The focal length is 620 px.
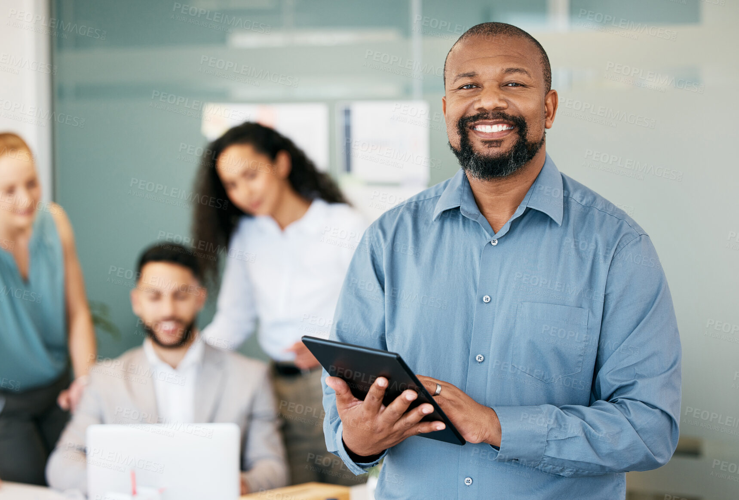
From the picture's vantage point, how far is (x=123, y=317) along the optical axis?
3816 millimetres

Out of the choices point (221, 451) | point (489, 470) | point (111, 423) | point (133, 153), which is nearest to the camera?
point (489, 470)

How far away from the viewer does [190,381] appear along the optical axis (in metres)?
3.33

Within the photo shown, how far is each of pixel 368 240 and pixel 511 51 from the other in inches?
23.0

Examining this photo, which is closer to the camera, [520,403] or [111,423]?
[520,403]

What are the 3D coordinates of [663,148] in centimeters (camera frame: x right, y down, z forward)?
(147, -51, 312)

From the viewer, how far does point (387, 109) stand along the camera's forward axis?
3500 mm

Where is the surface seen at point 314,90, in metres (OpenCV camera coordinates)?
(-0.31, -0.92, 3.58)

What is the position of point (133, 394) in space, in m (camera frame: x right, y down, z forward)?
(-1.25, 0.77, 3.31)

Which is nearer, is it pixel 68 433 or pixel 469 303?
pixel 469 303

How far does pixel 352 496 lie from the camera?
239 cm

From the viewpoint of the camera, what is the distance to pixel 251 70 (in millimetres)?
3641

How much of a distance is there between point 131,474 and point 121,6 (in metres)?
2.92

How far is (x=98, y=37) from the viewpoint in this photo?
384 centimetres

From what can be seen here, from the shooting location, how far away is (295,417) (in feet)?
11.7

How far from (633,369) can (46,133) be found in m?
3.73

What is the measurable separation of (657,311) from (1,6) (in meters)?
4.08

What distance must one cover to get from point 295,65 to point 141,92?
0.98 meters

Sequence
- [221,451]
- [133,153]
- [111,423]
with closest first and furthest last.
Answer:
[221,451] → [111,423] → [133,153]

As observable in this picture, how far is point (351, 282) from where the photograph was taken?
5.24 ft

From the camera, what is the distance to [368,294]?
5.16 ft

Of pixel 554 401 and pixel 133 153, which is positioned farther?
pixel 133 153

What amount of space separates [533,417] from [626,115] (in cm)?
231
